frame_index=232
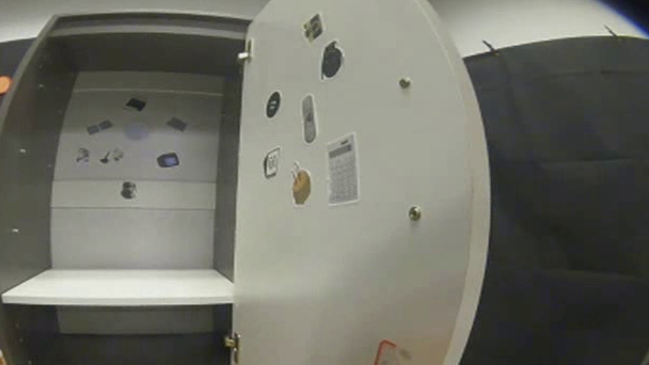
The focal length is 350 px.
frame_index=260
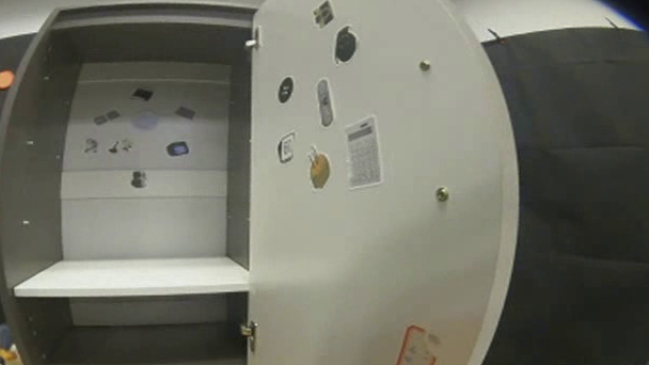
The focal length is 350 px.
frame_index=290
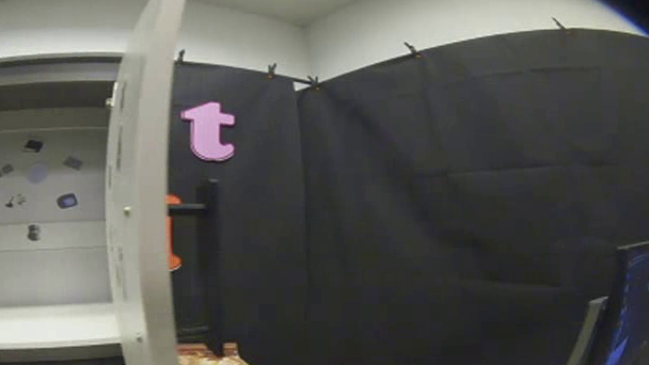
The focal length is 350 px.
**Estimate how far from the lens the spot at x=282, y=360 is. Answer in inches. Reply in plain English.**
About 44.8 inches.

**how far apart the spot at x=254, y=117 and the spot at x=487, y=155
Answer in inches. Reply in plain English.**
Somewhere around 31.6 inches.

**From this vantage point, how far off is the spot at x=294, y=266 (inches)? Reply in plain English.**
Looks like 48.1 inches.

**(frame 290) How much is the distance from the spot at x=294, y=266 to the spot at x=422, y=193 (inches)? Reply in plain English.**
About 22.0 inches.

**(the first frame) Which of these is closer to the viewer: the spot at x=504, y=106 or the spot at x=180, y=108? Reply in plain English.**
The spot at x=180, y=108 is closer.

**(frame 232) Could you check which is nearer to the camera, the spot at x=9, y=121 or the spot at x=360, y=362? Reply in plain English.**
Should be the spot at x=360, y=362.

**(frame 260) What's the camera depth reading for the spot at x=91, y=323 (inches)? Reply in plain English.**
About 26.3 inches from the camera.

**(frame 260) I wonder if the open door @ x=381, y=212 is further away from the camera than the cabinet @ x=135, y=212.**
no

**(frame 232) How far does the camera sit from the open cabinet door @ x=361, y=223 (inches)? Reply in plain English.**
Approximately 9.2 inches.

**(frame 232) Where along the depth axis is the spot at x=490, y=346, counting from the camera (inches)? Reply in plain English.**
It's roughly 35.8 inches from the lens.

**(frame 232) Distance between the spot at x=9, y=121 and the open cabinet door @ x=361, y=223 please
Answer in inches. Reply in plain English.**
It comes to 22.4 inches.

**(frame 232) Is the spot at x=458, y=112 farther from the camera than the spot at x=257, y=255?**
no

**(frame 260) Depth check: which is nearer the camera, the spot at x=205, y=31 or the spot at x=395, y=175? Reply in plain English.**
Closer: the spot at x=395, y=175

